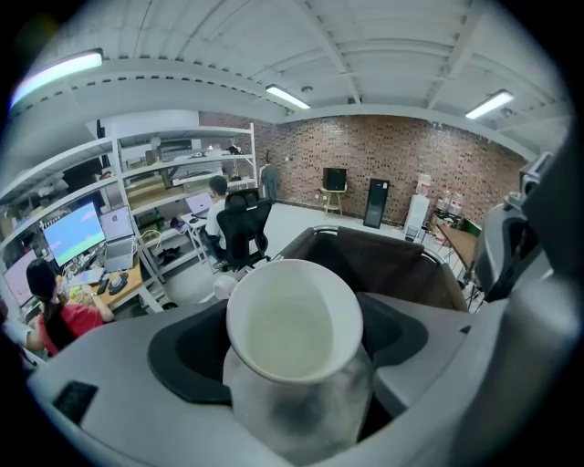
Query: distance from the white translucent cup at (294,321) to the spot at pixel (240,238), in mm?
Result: 1242 millimetres
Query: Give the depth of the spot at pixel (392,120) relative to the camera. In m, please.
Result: 2.024 metres
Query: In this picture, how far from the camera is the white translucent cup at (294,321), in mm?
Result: 97 millimetres
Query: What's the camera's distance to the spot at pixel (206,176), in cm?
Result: 158.3 centimetres
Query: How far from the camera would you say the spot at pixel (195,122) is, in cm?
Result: 349.1 centimetres
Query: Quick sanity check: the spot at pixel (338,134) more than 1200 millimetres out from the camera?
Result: yes
